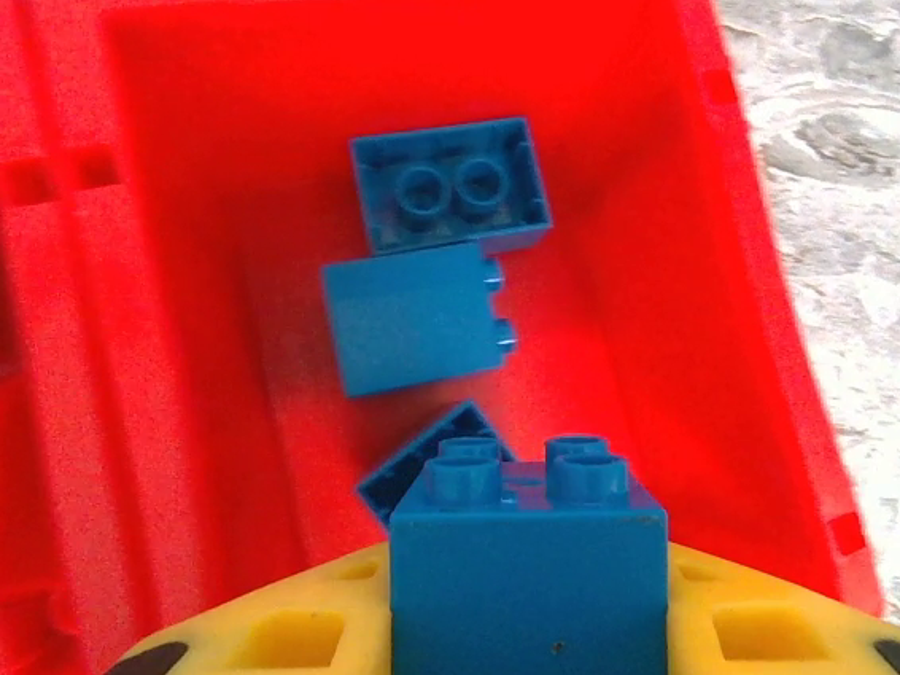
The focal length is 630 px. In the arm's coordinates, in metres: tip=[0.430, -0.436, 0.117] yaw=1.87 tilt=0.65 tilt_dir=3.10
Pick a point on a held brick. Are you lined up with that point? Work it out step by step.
Held brick: at (525, 573)
Going straight down, the gripper lands at: (525, 579)
Offset right in the image ≈ -0.006 m
Offset up in the image ≈ 0.006 m
Image right, in the arm's axes = (cos(yaw), sin(yaw)) = (cos(1.87), sin(1.87)) = (-0.295, 0.956)
Image up, in the arm's axes = (-sin(yaw), cos(yaw)) = (-0.956, -0.295)
Move = offset right · image right + offset up · image up = -0.006 · (-0.295, 0.956) + 0.006 · (-0.956, -0.295) = (-0.004, -0.008) m
Goal = tip + move = (0.430, -0.436) + (-0.004, -0.008) = (0.426, -0.444) m
Distance to move = √((-0.004)² + (-0.008)²) = 0.009 m
Lined up (within 0.02 m)? 0.009 < 0.02, so yes
